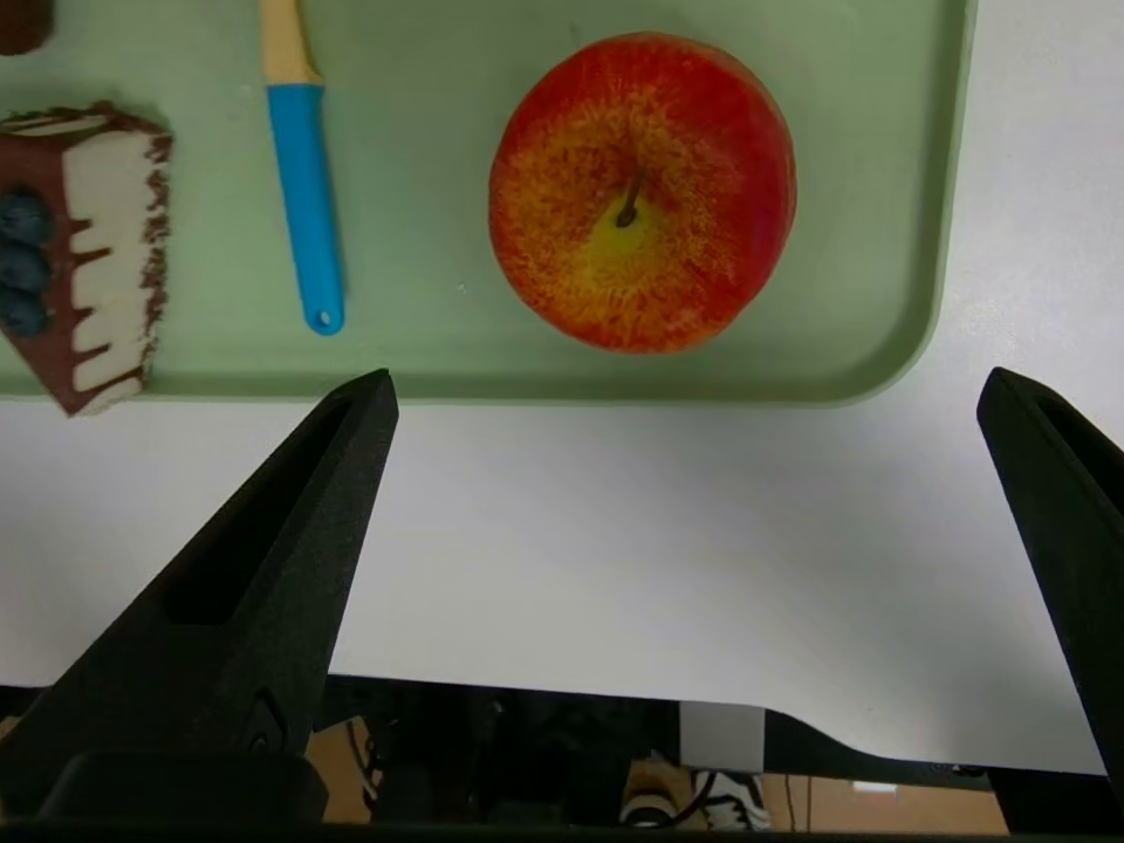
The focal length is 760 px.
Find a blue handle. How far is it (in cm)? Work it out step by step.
Location: (293, 97)
Opposite edges: (293, 85), (322, 334)
Size in pixels = √((322 − 293)² + (334 − 85)²) = 251 px
True size ≈ 7.7 cm
Depth = focal length × true size / size in pixels = 760 × 7.7 / 251 = 23.3 cm
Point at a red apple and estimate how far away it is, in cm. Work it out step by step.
Location: (642, 183)
Opposite edges: (502, 139), (784, 245)
Size in pixels = √((784 − 502)² + (245 − 139)²) = 301 px
True size ≈ 7.0 cm
Depth = focal length × true size / size in pixels = 760 × 7.0 / 301 = 17.7 cm
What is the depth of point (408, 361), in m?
0.274
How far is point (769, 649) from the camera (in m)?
0.308
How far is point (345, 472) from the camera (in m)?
0.098
